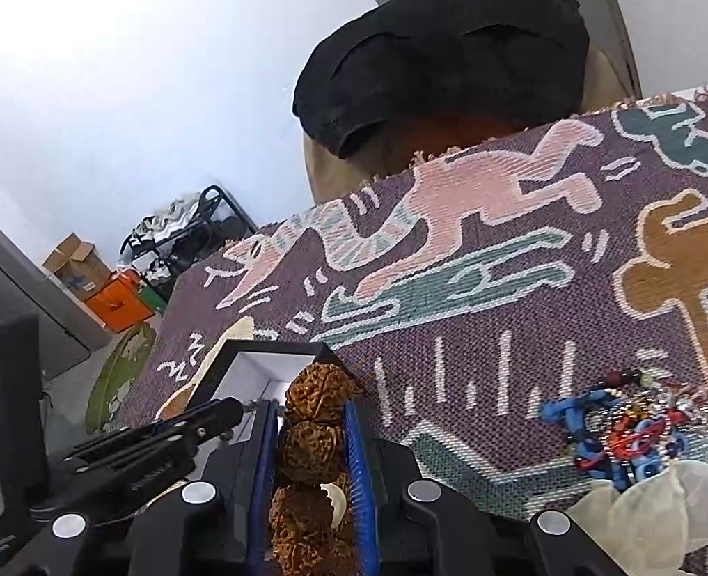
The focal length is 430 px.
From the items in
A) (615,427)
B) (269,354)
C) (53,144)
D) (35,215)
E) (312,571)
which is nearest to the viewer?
(312,571)

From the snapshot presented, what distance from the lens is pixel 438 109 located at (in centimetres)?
58.2

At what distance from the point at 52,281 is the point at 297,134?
1864 millimetres

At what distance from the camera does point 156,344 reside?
50.0 cm

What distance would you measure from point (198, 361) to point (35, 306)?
2729mm

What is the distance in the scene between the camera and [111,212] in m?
2.054

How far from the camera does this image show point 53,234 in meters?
2.182

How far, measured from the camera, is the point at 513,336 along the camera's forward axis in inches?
10.77

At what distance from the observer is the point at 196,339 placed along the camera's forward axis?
1.552 ft

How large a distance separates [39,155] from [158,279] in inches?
39.37

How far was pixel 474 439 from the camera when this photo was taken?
0.236 meters

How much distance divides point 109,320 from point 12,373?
278.4 cm

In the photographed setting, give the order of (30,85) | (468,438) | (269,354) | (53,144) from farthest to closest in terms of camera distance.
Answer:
(53,144) → (30,85) → (269,354) → (468,438)

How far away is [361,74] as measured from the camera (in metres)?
0.571

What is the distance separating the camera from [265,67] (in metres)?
1.508

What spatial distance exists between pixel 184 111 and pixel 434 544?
1.930 meters

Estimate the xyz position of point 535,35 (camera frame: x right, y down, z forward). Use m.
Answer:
(0.256, -0.342, 0.475)

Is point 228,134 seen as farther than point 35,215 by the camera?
No

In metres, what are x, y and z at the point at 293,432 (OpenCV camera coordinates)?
(-0.016, 0.040, 0.115)

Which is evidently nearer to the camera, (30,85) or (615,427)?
(615,427)

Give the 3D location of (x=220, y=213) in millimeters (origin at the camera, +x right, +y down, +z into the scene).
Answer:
(-615, -351, 1904)

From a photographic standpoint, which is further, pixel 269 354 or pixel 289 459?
pixel 269 354

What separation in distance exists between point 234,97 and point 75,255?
1435 mm
